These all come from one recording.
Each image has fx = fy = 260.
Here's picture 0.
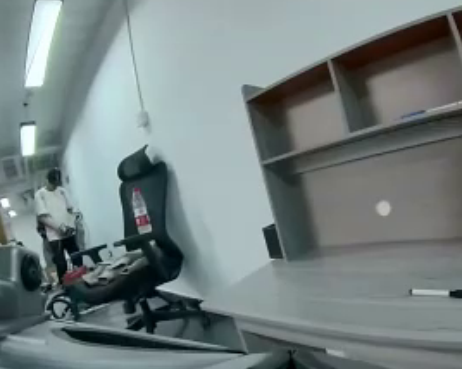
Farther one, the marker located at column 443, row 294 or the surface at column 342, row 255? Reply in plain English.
Between the surface at column 342, row 255 and the marker located at column 443, row 294, the one that lies farther from the camera is the surface at column 342, row 255.
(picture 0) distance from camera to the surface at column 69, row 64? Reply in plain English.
The range from the camera to the surface at column 69, row 64 is 290.1 cm.
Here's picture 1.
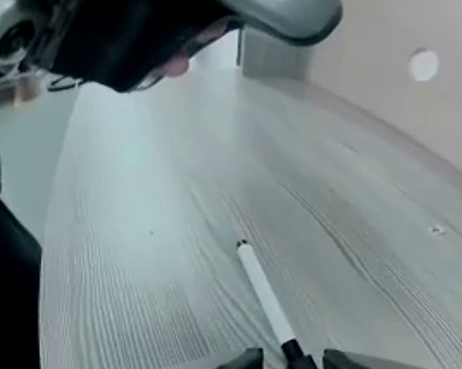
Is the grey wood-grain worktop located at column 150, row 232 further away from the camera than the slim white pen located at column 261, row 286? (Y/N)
Y
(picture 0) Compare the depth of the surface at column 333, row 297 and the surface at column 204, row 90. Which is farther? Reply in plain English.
Of the pair the surface at column 333, row 297 and the surface at column 204, row 90, the one farther out is the surface at column 204, row 90.
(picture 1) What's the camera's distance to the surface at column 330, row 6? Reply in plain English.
The photo places the surface at column 330, row 6 at a depth of 7.0 cm.
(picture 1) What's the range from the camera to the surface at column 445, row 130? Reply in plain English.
From where the picture was taken, the surface at column 445, row 130 is about 28.5 cm away.
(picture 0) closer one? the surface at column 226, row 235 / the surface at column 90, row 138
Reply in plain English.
Looking at the surface at column 226, row 235 and the surface at column 90, row 138, what sits nearer the lens is the surface at column 226, row 235.
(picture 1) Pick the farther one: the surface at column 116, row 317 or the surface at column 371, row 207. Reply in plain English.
Of the pair the surface at column 116, row 317 and the surface at column 371, row 207, the one farther out is the surface at column 371, row 207.
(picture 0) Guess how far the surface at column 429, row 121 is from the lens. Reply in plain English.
From where the picture was taken, the surface at column 429, row 121 is about 54.3 cm away.
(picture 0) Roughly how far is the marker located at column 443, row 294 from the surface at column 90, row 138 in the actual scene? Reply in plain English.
From the marker located at column 443, row 294 to the surface at column 90, row 138 it is 325.4 cm.
